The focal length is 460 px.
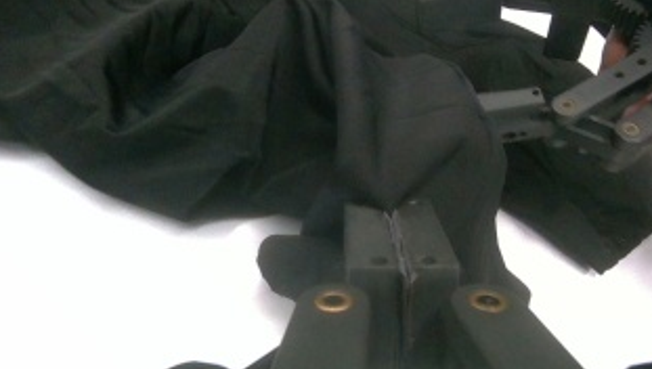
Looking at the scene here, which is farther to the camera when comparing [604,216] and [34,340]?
[604,216]

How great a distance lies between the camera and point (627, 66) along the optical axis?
0.567ft

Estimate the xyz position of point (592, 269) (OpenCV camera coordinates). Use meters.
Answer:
(0.156, 0.050, 0.258)

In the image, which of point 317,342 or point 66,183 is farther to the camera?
point 66,183

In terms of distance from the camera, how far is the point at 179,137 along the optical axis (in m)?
0.150

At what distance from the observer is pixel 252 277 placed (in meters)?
0.166

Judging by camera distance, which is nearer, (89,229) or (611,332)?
(89,229)

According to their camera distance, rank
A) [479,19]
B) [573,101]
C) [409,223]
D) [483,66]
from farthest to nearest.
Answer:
[483,66] > [479,19] > [573,101] > [409,223]

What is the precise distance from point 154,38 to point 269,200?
7.5cm

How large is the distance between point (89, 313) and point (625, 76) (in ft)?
0.675

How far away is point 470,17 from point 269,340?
0.621 feet

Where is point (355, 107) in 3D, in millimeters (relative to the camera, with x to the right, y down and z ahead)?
(8, -20, 120)

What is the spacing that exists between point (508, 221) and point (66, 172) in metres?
0.210

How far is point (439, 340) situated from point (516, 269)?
0.565ft

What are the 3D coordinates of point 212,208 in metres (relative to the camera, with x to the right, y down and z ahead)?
(-0.041, 0.009, 0.169)

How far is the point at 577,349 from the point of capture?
22.3 cm

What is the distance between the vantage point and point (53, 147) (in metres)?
0.154

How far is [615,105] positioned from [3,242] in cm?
21.9

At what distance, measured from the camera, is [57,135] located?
0.153 meters

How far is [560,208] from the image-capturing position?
0.831ft

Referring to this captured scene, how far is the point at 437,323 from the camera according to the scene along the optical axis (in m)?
0.077

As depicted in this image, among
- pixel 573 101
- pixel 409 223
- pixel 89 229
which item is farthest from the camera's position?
pixel 573 101

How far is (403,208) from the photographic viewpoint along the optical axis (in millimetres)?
102
